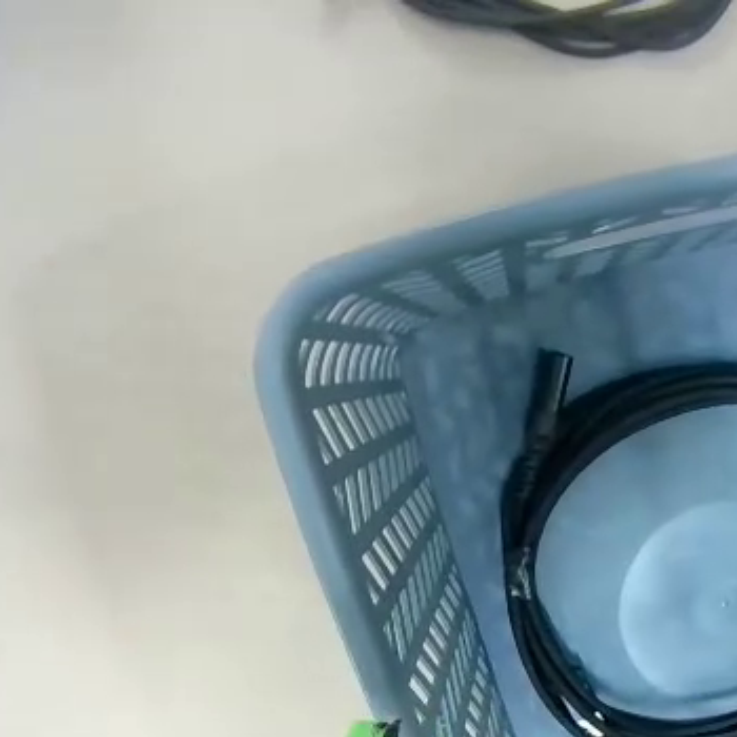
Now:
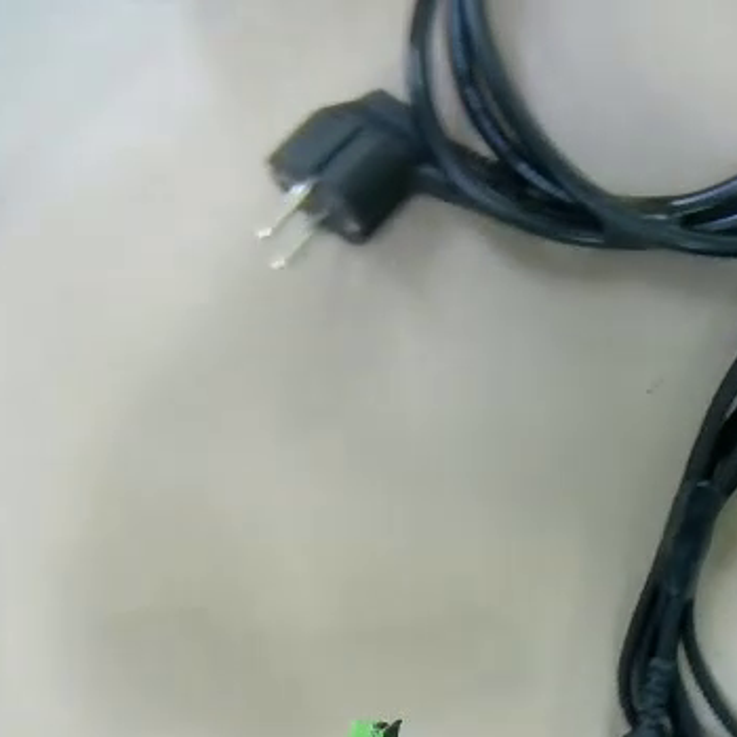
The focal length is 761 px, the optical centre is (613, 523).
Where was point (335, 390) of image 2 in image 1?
out of view
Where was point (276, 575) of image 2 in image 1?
out of view
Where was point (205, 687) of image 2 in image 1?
out of view
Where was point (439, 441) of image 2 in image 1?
out of view
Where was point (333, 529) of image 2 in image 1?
out of view
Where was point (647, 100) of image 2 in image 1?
out of view
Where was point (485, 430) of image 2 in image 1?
out of view
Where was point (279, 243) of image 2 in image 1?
out of view
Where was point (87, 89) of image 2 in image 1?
out of view
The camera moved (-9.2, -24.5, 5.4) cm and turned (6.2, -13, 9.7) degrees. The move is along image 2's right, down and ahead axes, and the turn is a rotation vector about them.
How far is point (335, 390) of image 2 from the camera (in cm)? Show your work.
Same point in image 1: out of view, so can't triangulate
Depth by eye ≈ 20.7 cm
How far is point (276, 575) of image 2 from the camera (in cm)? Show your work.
Same point in image 1: out of view, so can't triangulate
Depth by eye ≈ 21.6 cm
